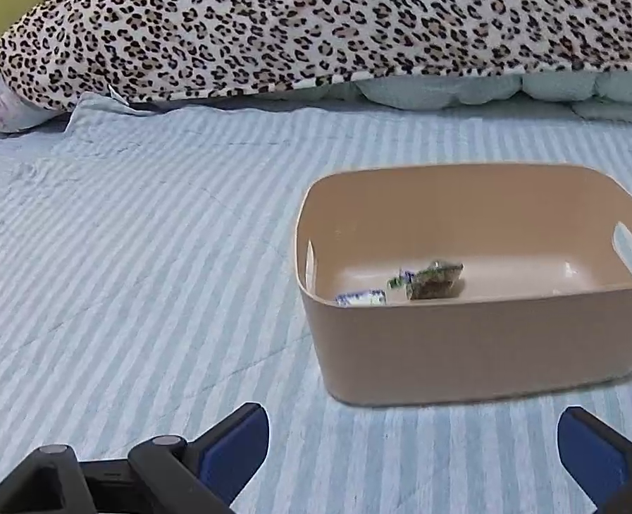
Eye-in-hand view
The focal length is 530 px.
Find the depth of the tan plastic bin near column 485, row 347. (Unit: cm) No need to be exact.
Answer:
34
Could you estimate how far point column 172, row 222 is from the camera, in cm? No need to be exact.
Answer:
64
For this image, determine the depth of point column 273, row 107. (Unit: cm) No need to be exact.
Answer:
95
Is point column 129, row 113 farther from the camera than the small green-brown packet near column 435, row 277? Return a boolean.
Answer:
true
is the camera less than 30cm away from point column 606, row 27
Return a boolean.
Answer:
false
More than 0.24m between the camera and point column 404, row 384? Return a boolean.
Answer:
true
